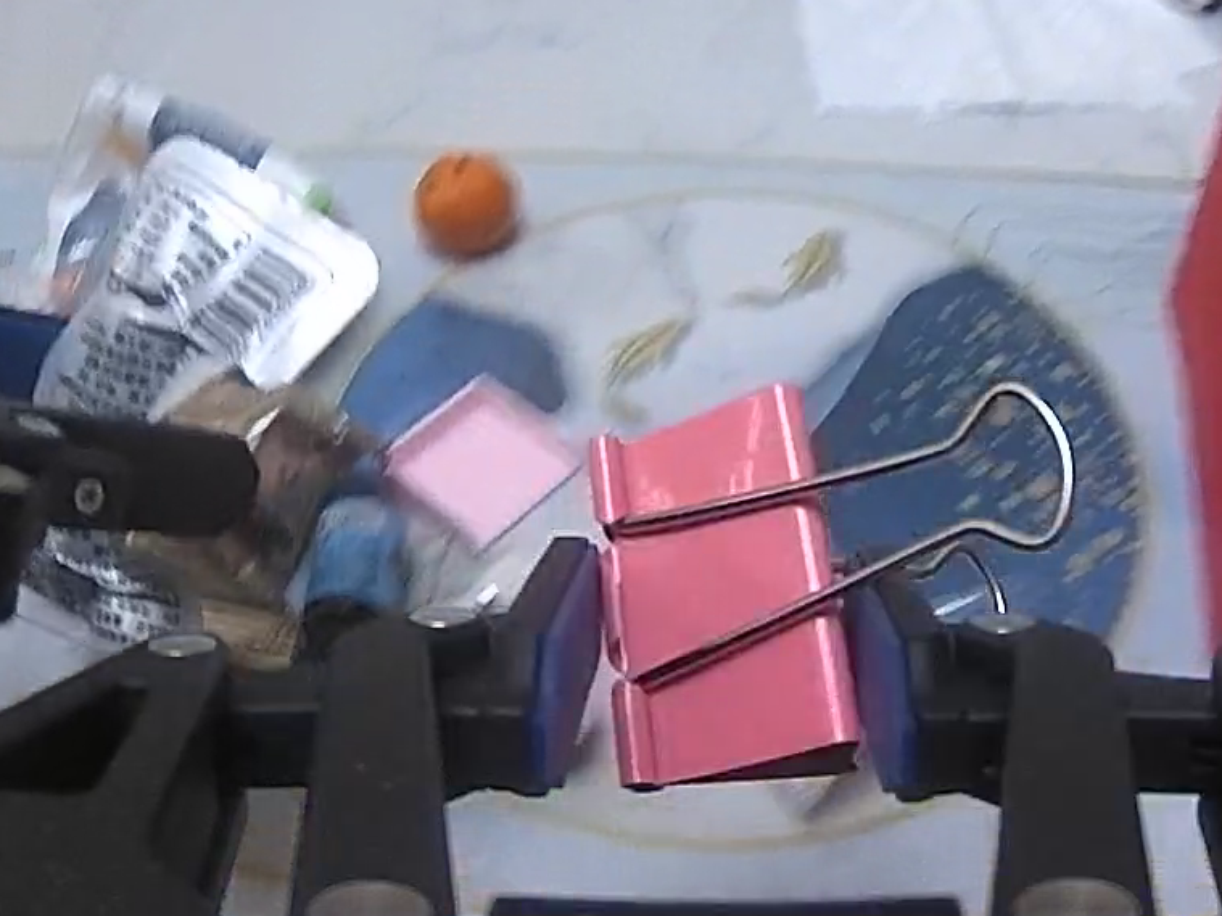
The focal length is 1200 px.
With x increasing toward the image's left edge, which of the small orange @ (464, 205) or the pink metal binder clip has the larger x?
The small orange
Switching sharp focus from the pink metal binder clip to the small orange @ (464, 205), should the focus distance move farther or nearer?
Farther
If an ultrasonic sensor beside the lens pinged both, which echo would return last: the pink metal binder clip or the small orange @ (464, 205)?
The small orange
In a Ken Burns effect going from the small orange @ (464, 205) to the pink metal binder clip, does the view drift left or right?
Right
